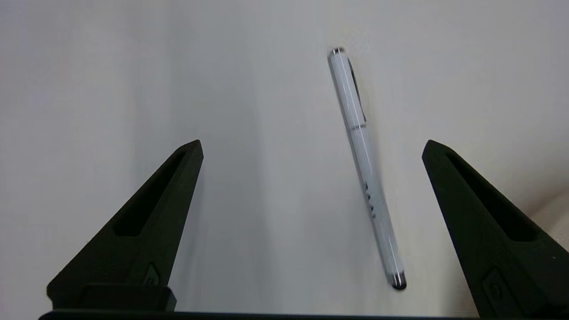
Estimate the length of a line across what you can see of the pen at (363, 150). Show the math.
True size: about 16.3 cm
Edges: (336, 48), (400, 289)
Apparent size = sqrt((400 - 336)^2 + (289 - 48)^2) = 249 px
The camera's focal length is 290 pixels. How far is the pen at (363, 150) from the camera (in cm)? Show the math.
Depth = focal length * true size / apparent size = 290 * 16.3 / 249 = 19.0 cm
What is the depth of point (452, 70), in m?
0.204
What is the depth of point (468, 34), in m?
0.209
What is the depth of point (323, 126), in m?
0.189
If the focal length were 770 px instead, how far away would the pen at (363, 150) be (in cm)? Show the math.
Depth = focal length * true size / apparent size = 770 * 16.3 / 249 = 50.4 cm
